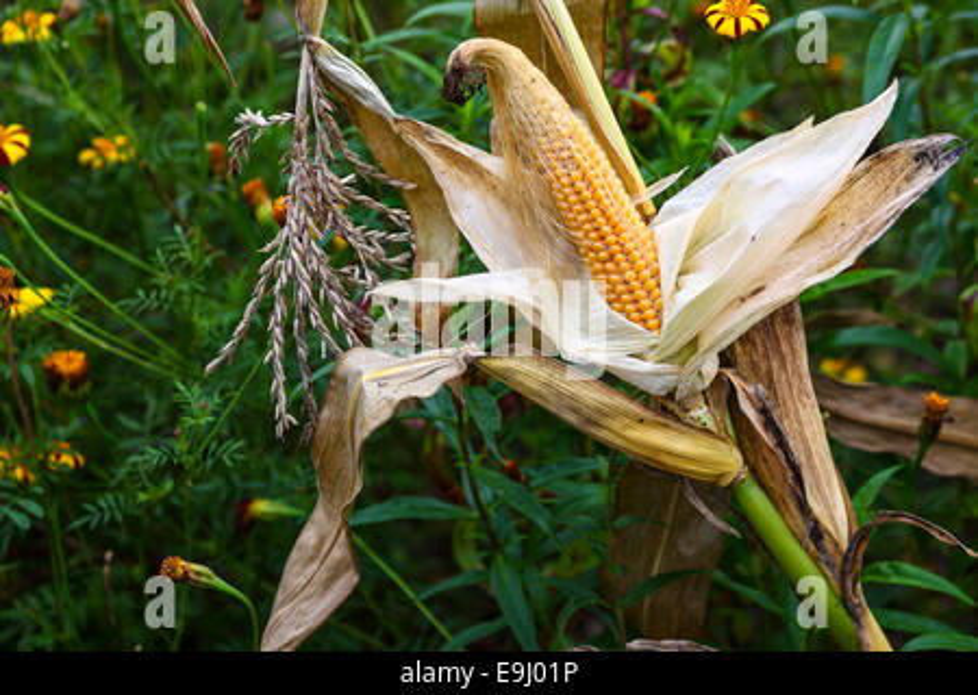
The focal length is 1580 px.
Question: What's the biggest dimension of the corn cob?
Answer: My estimate is 18.0 cm.

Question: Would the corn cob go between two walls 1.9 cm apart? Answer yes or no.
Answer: No

